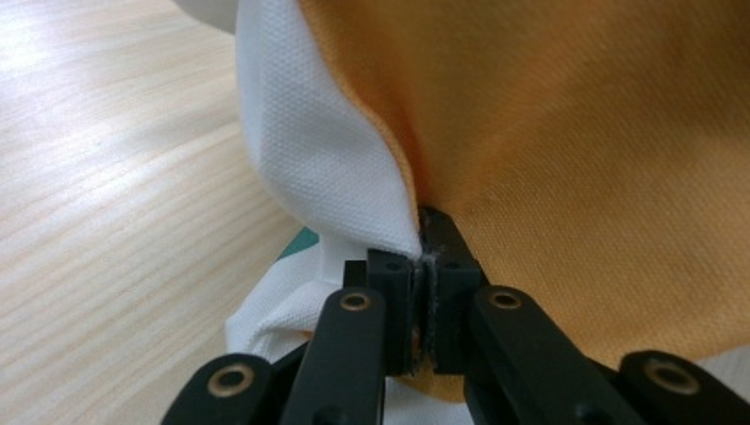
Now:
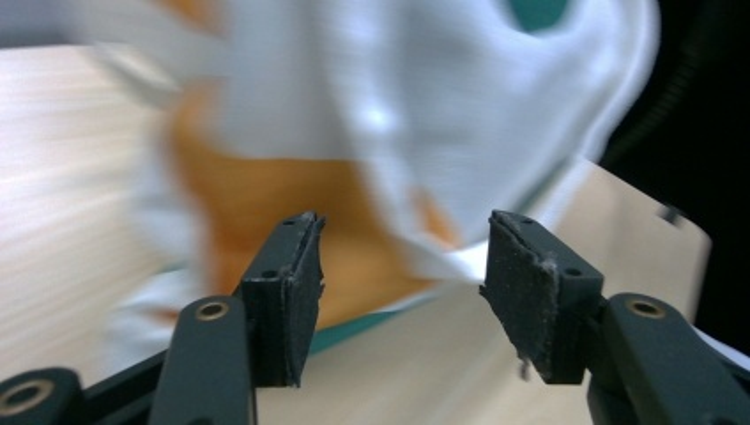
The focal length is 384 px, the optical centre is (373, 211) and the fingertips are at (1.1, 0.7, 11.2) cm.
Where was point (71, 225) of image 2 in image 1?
[153, 188]
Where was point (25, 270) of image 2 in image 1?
[104, 258]
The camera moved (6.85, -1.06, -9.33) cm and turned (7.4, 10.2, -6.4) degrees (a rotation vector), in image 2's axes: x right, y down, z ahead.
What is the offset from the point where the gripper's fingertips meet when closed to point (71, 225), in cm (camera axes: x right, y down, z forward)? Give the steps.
Match in image 1: (153, 188)
Lens distortion: small
Without the rotation = (153, 188) rotated by (-7.4, -10.2, 6.4) degrees = (54, 206)
Shift in y = 206 - 225 = -19 px
Pixels from centre = 206 - 211 = -5 px
Depth = (focal length * move down - pixels from centre * move ahead) / shift = (384 * (-1.06) - (-5) * (-9.33)) / (-19) = (-407.04 - 46.65) / (-19) = -453.69 / (-19) = 23.9 cm
Right of the camera: about -19.0 cm
Down from the camera: about 0.9 cm
From the fingertips = (right, down, depth) - fingertips = (-19.0, 0.9, 23.9) - (1.1, 0.7, 11.2) = (-20.1, 0.2, 12.7) cm
Would the fingertips close on that exact spot? no
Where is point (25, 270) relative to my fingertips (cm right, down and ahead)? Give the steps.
Match in image 1: (104, 258)
Lens distortion: small
Without the rotation = (104, 258) rotated by (-7.4, -10.2, 6.4) degrees = (-29, 281)
Shift in x = -29 - 25 = -54 px
Pixels from centre = -29 - 373 = -402 px
Depth = (focal length * move right - pixels from centre * move ahead) / shift = (384 * 6.85 - (-402) * (-9.33)) / (-54) = (2630.4 - 3750.66) / (-54) = -1120.26 / (-54) = 20.7 cm
Right of the camera = (x - centre x) * depth / focal length = (25 - 373) * 20.7 / 384 = -18.8 cm
Down from the camera = (y - centre y) * depth / focal length = (270 - 211) * 20.7 / 384 = 3.2 cm
From the fingertips = (right, down, depth) - fingertips = (-18.8, 3.2, 20.7) - (1.1, 0.7, 11.2) = (-19.9, 2.5, 9.5) cm
Would the fingertips close on that exact spot? no
